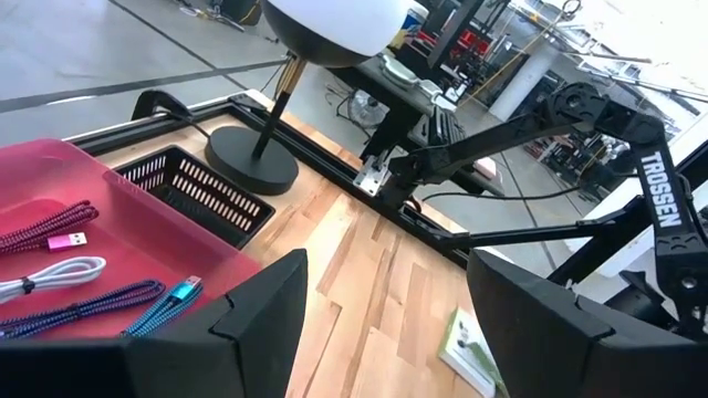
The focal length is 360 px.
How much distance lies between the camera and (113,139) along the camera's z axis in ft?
1.78

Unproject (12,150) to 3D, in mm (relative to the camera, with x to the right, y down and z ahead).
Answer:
(-351, -53, 361)

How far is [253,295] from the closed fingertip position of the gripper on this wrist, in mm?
48

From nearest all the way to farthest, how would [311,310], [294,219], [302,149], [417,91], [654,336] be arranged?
[654,336] < [311,310] < [294,219] < [302,149] < [417,91]

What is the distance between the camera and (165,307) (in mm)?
377

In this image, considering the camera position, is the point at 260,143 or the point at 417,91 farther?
the point at 417,91

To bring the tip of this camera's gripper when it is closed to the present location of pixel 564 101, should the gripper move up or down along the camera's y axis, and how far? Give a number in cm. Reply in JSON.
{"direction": "up", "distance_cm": 16.2}

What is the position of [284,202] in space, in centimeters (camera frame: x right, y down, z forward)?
(-13.6, 0.0, 67.3)

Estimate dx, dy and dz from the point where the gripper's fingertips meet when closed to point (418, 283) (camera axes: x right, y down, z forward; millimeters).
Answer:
(111, 140, 596)

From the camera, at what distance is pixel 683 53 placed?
4355mm

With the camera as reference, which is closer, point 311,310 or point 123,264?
point 123,264

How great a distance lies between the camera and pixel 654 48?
4.49 metres

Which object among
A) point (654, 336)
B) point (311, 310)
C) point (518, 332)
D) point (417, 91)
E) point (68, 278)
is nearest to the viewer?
point (654, 336)

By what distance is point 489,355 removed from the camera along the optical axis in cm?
65.1

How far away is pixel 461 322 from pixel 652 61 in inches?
222.49

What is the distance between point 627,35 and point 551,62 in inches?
35.09

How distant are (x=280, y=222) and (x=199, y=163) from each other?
0.16 meters

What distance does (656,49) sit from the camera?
448.2cm

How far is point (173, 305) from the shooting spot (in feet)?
1.26

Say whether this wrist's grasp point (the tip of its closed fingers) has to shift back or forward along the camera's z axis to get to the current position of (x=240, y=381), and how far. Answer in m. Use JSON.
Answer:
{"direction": "back", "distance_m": 0.050}

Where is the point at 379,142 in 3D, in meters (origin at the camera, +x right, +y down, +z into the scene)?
(0.084, -0.223, 1.318)

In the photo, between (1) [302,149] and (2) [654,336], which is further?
(1) [302,149]

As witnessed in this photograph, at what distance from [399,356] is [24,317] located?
0.44 m

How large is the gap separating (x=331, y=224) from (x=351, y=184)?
16.1cm

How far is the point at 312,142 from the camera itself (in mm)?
882

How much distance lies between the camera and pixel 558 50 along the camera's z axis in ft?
16.30

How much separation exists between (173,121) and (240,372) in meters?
0.72
